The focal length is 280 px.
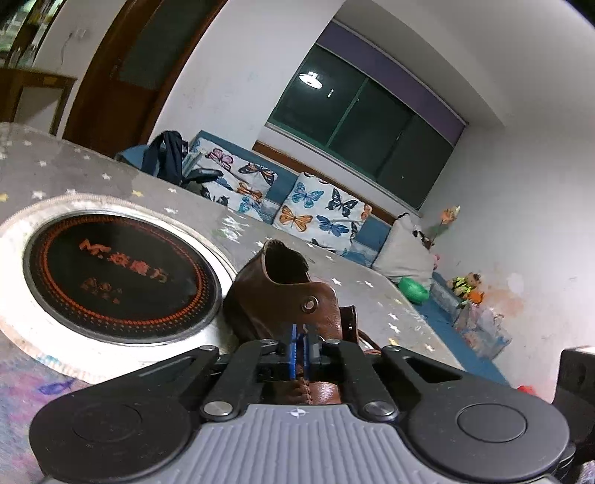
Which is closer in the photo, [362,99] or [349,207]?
[349,207]

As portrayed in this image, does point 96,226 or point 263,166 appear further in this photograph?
point 263,166

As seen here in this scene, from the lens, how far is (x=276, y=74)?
1.729 metres

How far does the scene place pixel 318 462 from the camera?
0.042 meters

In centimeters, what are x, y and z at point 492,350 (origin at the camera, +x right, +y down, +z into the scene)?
(141.0, 63.5, 156.9)

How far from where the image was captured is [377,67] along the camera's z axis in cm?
230.5

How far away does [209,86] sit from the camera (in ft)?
5.501

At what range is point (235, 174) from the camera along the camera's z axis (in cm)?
175.0

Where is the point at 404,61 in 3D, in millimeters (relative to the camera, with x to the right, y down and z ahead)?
(1129, -2150, 2218)

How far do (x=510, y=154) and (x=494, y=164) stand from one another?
22.5 centimetres

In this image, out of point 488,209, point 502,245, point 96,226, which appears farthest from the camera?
point 488,209

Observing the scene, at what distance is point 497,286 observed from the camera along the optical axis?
184.1 cm

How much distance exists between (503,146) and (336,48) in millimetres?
1977

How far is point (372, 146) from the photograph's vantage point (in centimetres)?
275.3

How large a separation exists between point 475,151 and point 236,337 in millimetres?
3283

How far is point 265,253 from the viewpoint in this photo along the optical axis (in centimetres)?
27.6

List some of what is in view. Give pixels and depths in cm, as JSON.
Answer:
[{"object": "round cooker plate", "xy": [119, 276], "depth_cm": 24.7}]

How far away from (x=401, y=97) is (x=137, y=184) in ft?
9.836
